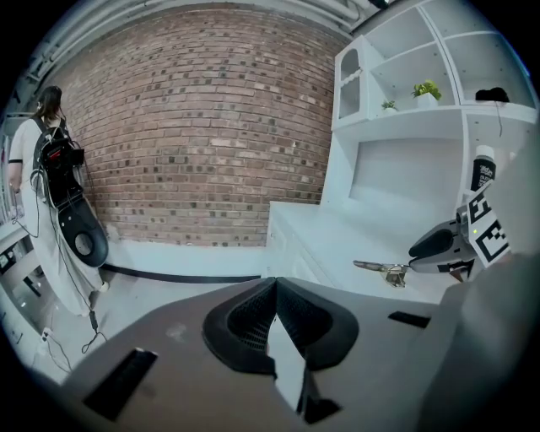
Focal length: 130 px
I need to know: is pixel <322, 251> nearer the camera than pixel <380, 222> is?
Yes
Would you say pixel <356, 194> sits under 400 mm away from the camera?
No
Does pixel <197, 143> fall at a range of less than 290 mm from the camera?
No
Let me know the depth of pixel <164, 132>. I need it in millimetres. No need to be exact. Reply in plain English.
Along the camera's viewing axis, pixel <164, 132> is 557 mm out.
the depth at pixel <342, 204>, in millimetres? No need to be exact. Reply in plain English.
Looking through the camera, pixel <342, 204> is about 865 mm away.
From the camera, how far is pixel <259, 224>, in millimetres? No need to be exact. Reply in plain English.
Pixel <259, 224> appears at a camera distance of 927 mm.
